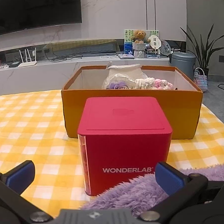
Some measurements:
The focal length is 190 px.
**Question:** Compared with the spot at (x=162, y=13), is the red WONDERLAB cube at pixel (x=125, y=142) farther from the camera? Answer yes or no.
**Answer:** No.

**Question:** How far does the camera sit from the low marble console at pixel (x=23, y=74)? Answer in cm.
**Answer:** The depth is 172.7 cm.

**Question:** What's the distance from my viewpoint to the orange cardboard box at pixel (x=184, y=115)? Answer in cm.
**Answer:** 36.8 cm, roughly.

